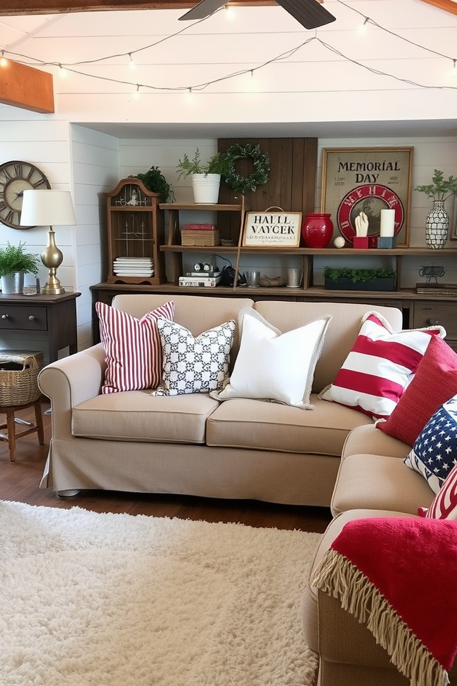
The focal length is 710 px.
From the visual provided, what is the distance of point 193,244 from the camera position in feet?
16.5

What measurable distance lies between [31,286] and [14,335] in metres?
0.57

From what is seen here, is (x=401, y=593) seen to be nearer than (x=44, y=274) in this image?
Yes

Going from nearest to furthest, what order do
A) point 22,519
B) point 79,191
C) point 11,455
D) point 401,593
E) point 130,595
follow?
point 401,593 < point 130,595 < point 22,519 < point 11,455 < point 79,191

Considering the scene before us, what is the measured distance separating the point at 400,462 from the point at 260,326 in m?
1.22

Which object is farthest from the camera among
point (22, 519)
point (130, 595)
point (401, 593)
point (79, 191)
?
point (79, 191)

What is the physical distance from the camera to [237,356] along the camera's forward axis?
353cm

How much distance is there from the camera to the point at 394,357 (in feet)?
10.4

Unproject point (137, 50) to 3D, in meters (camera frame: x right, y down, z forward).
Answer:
(-0.58, -1.88, 4.60)

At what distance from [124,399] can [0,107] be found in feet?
8.48

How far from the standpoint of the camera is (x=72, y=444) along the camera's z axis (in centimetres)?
337

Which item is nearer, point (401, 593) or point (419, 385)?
point (401, 593)

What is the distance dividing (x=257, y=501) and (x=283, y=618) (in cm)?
107

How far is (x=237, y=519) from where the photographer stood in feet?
10.5

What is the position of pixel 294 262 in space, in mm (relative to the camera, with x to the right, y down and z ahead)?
(496, -601, 5297)

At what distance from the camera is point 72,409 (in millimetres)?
3346

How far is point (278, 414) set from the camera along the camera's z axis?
3.17m

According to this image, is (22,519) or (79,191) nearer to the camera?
(22,519)

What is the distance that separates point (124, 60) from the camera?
15.2ft

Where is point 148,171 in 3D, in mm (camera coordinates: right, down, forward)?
(-602, -1299, 5392)

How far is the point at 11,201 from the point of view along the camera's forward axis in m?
4.97

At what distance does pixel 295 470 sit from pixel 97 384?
43.3 inches

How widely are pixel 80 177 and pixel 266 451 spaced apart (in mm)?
2671
